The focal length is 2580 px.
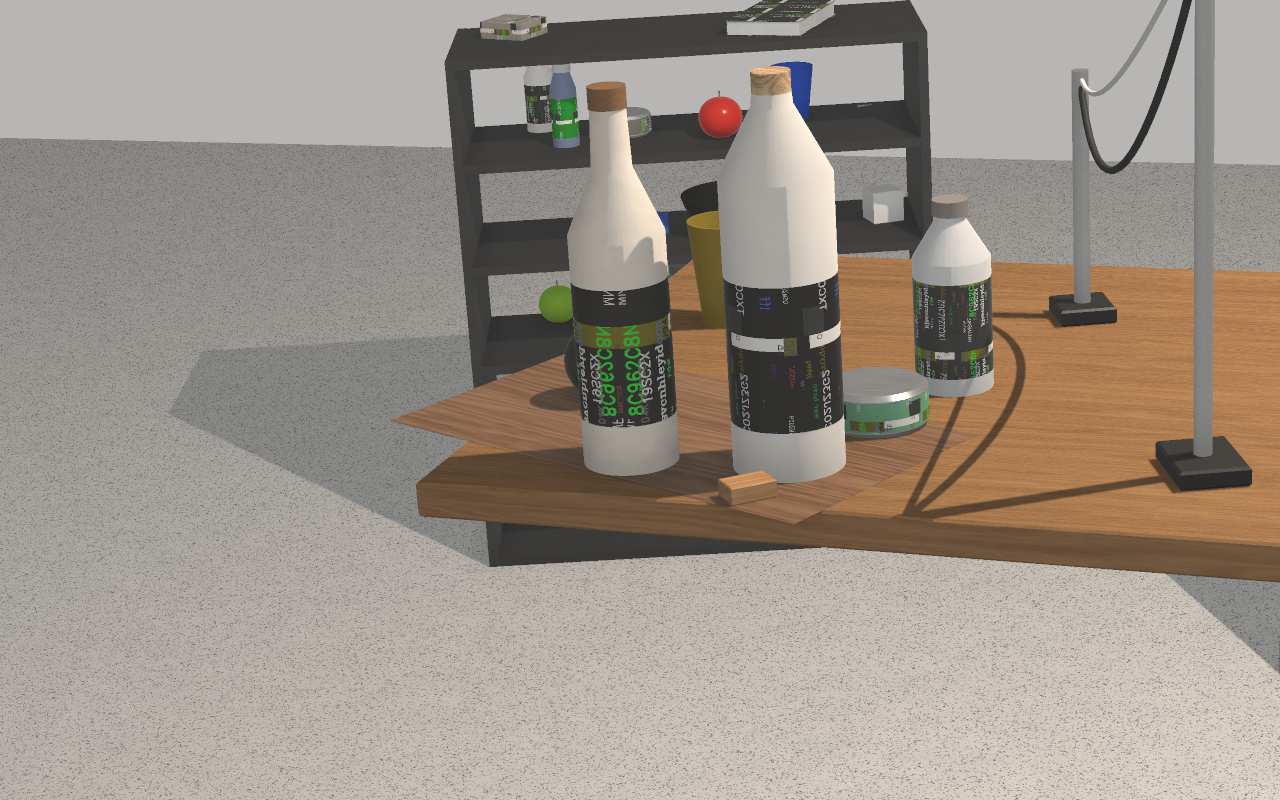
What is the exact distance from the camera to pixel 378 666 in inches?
153.15

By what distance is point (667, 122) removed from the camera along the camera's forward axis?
4.233 metres

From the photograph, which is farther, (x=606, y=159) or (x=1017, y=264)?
(x=1017, y=264)

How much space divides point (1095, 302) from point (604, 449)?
0.550 m

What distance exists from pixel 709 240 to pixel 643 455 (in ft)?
1.253

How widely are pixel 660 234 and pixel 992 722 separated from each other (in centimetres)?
176.3

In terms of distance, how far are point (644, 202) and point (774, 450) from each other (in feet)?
0.700

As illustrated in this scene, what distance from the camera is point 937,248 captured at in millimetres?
2116

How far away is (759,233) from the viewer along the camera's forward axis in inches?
75.43

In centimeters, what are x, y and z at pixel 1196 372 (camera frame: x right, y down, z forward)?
(41.2, -2.0, 191.2)

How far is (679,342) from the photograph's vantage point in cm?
233.9

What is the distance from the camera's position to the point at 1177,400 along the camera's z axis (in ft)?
6.889

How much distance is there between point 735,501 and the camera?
6.351 feet

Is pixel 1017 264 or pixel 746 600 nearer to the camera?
pixel 1017 264

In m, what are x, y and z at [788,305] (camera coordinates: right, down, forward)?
(0.111, -0.071, 1.931)

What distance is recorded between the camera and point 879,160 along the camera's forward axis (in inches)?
266.43

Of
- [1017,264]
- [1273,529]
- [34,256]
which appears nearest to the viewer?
[1273,529]
